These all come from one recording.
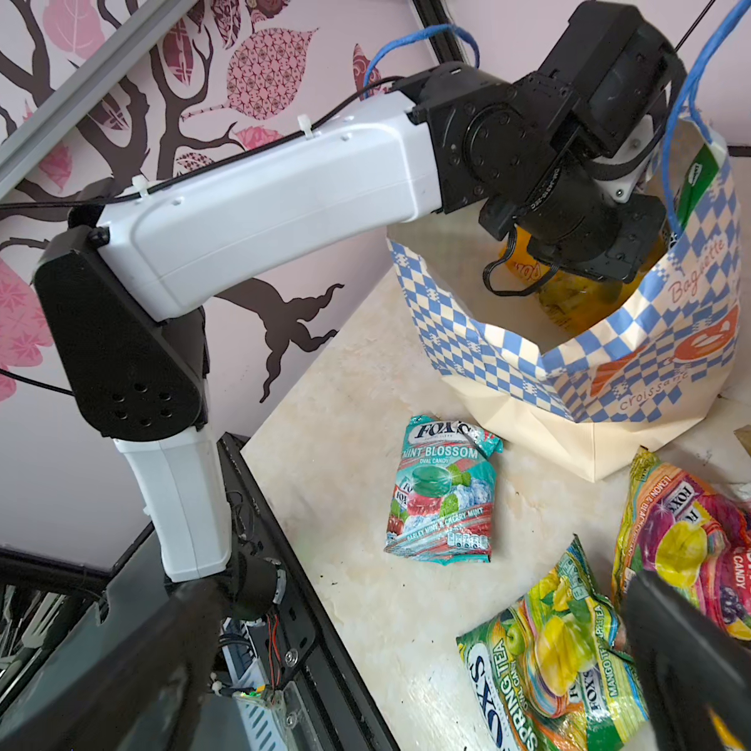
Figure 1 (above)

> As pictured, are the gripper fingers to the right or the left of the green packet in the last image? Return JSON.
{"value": "left"}
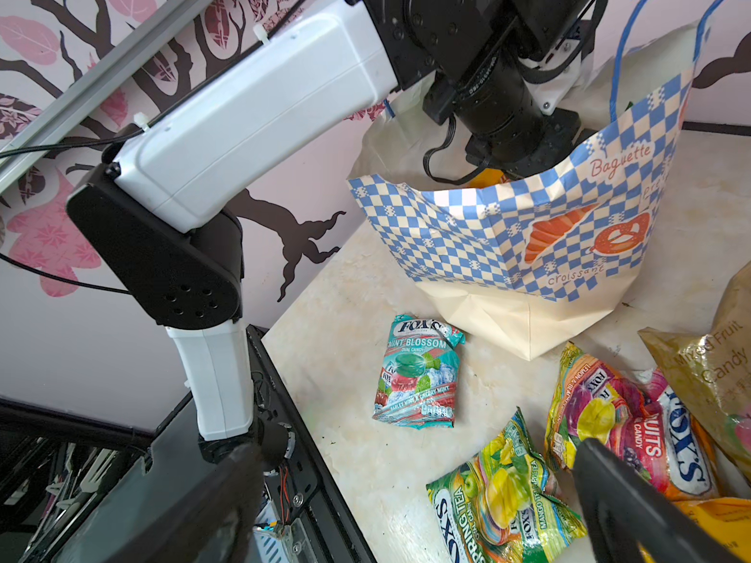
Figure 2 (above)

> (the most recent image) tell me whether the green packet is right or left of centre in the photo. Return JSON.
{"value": "right"}
